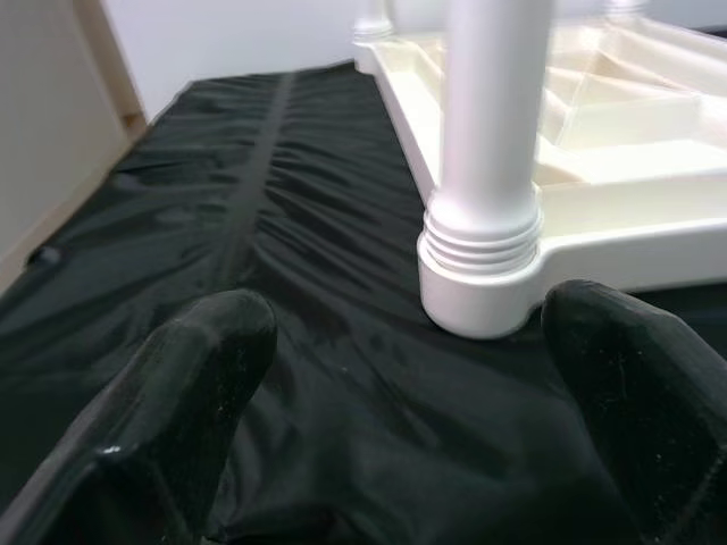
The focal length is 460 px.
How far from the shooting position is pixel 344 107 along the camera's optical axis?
0.50 metres

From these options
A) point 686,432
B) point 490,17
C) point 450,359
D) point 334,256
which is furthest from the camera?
point 334,256

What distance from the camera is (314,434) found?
7.19 inches

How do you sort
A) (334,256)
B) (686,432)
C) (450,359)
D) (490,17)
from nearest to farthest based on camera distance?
(686,432)
(490,17)
(450,359)
(334,256)

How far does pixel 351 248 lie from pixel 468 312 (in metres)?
0.10

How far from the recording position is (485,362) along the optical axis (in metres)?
0.20

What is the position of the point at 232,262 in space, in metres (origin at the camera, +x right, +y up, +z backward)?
(-0.083, 0.006, -0.281)

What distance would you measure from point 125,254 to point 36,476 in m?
0.28

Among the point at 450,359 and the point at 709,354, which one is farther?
the point at 450,359

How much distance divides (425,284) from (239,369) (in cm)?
14.8

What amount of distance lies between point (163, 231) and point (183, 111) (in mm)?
321

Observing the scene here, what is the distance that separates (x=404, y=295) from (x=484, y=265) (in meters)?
0.06

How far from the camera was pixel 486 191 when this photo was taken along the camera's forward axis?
17.8 cm

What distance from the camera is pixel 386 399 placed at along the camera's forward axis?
0.19 metres

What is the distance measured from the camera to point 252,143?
1.470ft

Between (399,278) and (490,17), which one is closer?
(490,17)

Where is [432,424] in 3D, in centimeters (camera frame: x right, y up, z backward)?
(2.5, -5.9, -18.1)

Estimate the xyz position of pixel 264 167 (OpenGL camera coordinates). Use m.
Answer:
(-0.089, 0.089, -0.393)

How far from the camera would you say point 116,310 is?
0.837 feet

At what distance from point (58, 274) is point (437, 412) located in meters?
0.26

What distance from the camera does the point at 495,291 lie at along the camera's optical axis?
7.60 inches

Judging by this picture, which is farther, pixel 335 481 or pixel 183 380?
pixel 335 481

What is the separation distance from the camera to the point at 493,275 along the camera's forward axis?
192 mm
